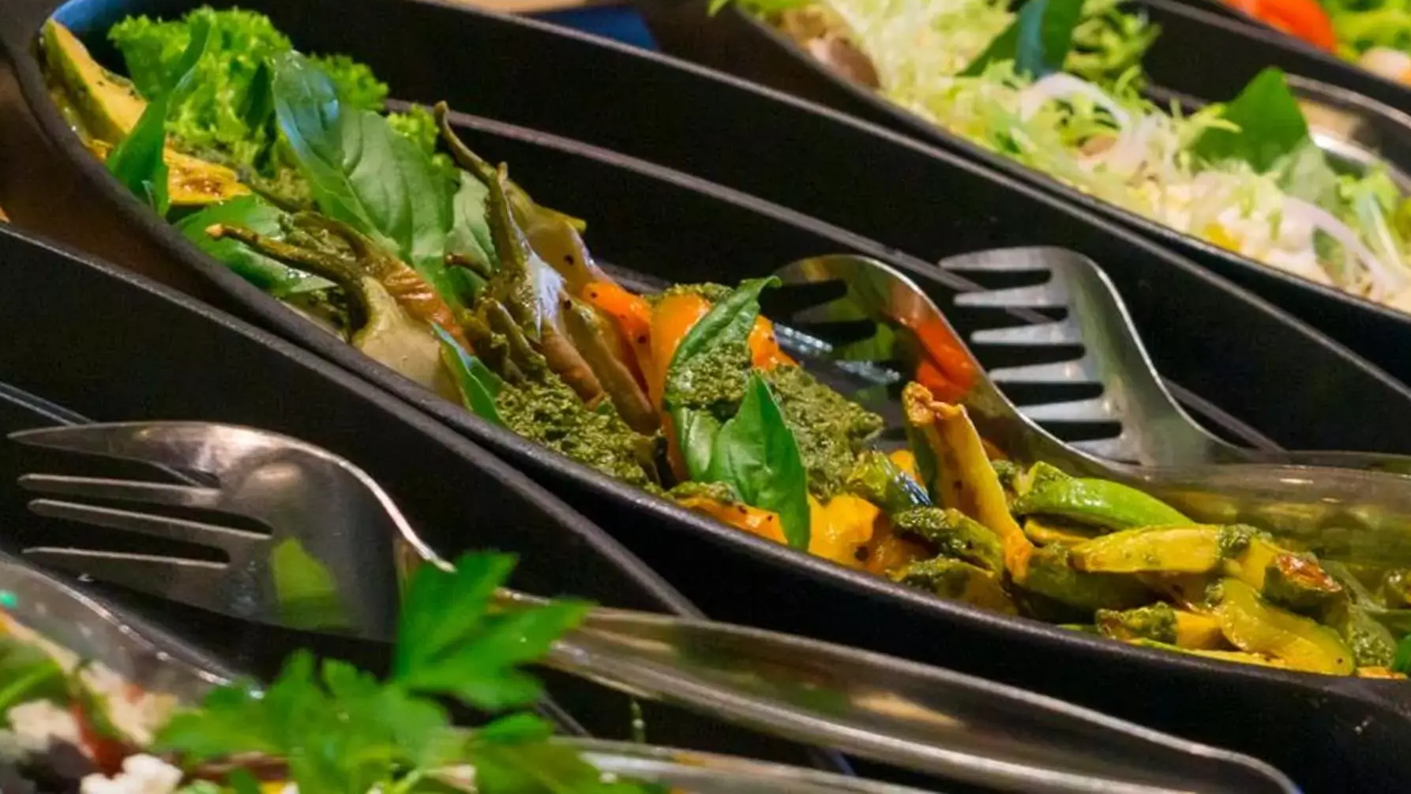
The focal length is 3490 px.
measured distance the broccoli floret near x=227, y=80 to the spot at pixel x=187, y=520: 178 millimeters.
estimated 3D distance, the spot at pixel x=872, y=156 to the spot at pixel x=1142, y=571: 210 millimeters.
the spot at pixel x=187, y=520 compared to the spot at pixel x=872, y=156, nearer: The spot at pixel x=187, y=520.
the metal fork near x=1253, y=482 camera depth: 739 millimeters.
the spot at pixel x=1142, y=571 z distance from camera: 696 millimeters.
